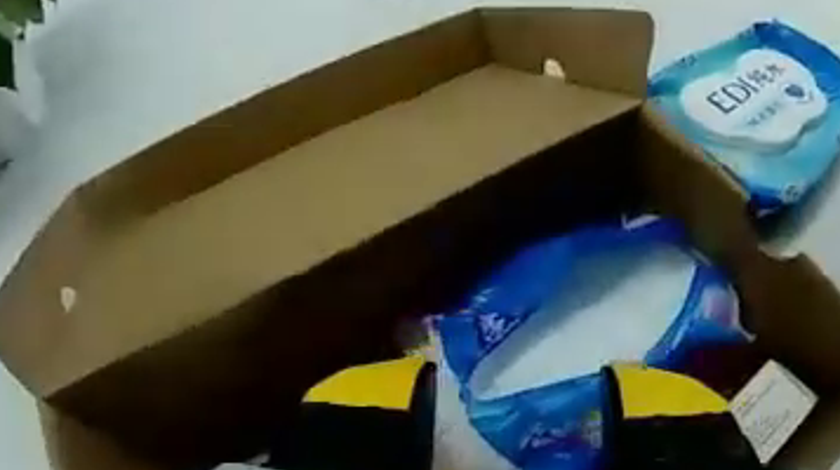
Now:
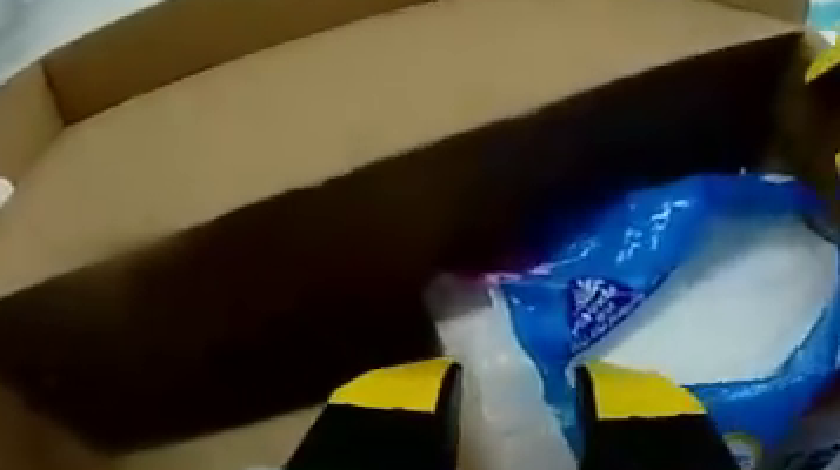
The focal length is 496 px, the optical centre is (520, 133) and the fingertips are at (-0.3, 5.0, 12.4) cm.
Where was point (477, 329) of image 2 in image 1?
[427, 353]
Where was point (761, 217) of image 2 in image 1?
[630, 251]
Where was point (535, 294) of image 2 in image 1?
[455, 327]
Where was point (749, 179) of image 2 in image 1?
[625, 222]
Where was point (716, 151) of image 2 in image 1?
[596, 204]
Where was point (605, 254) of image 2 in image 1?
[506, 294]
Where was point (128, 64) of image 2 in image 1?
[149, 190]
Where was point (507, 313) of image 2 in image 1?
[440, 342]
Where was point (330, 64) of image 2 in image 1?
[307, 178]
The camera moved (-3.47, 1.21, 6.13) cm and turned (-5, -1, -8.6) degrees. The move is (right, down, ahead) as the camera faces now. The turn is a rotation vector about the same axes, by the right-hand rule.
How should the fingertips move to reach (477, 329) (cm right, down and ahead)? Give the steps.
Match in image 1: (427, 353)
Lens distortion: too large to triangulate
Depth by eye ≈ 13.1 cm
Right of the camera ≈ -1.2 cm
Down from the camera ≈ 5.5 cm
Offset = (right, down, depth) − fingertips = (-1.2, 5.5, 13.1) − (-0.3, 5.0, 12.4) = (-0.9, 0.5, 0.7) cm
Between the fingers? maybe
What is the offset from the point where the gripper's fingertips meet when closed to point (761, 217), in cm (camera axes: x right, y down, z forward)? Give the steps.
Match in image 1: (630, 251)
Lens distortion: too large to triangulate
Depth by eye ≈ 14.2 cm
Right of the camera ≈ 7.6 cm
Down from the camera ≈ 2.6 cm
Offset = (right, down, depth) − fingertips = (7.6, 2.6, 14.2) − (-0.3, 5.0, 12.4) = (7.9, -2.4, 1.8) cm
Between the fingers? no
